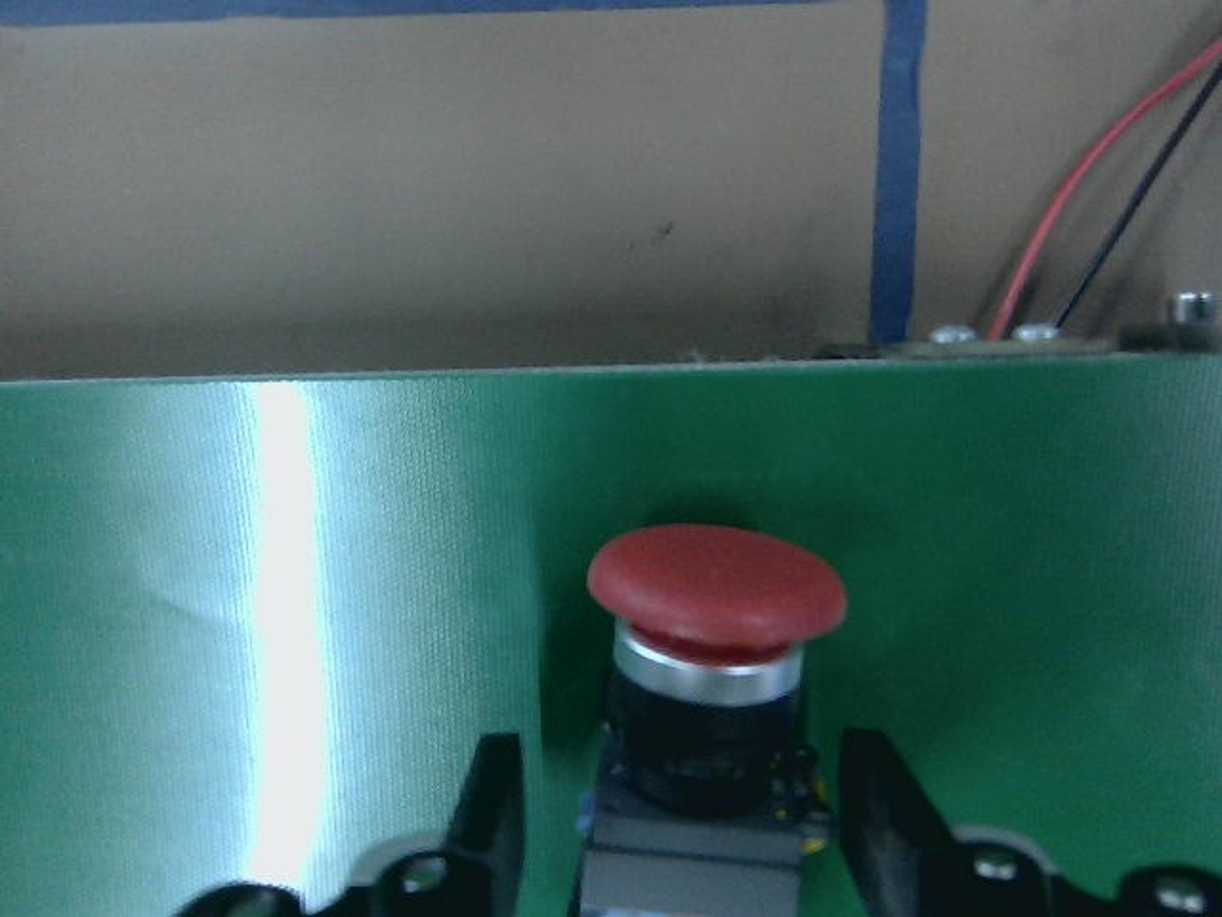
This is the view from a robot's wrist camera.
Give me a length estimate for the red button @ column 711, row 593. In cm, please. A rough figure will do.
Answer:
4 centimeters
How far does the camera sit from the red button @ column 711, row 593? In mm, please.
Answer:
136 millimeters
